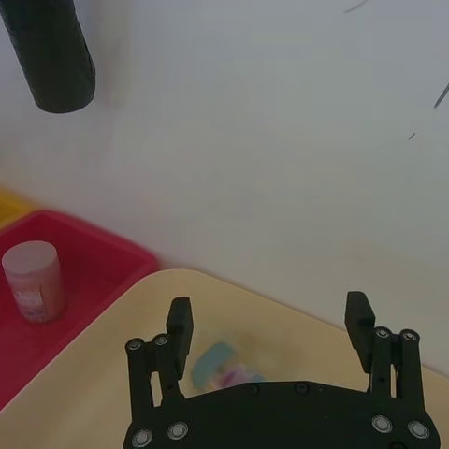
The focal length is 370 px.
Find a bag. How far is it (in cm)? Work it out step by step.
Location: (48, 48)
Edges: (19, 62), (84, 36)
Span in the image = sqrt((84 - 19)**2 + (62 - 36)**2) = 70 px
Actual span ~ 5.1 cm
Distance from the camera = focal length * actual span / span in the image = 370 * 5.1 / 70 = 27.0 cm
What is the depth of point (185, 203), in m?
0.38
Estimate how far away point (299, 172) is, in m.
0.30
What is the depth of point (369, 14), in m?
0.23
